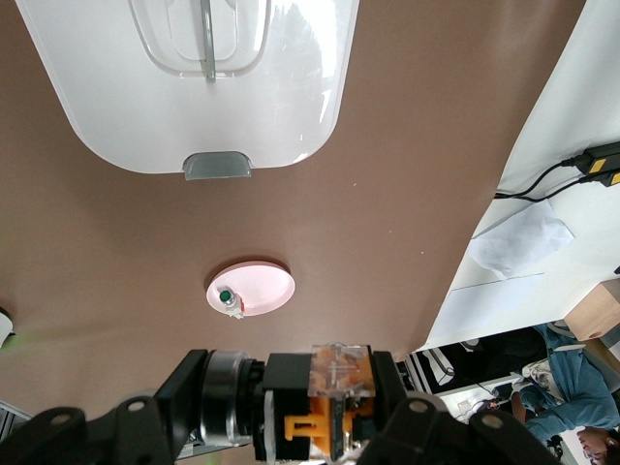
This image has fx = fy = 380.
Question: does the switch near 334,392 exceed 27 centimeters in distance from the camera
Yes or no?
Answer: No.

Question: How far would I have to move to get from the pink plate near 266,291 to pixel 557,275 in a straight line?
Answer: Roughly 88 centimeters.

Question: the pink plate near 266,291 or pixel 235,219 nearer to camera
Answer: Pixel 235,219.

Question: Seen from the camera, which is farther off, pixel 177,67 or pixel 368,277?
Answer: Pixel 368,277.

Question: Say the depth of pixel 417,311.
Answer: Roughly 108 centimeters.

Question: Report the depth value at pixel 557,275.
Answer: Roughly 112 centimeters.

Question: Say how far pixel 177,67 is from pixel 307,259.
Answer: Roughly 52 centimeters.

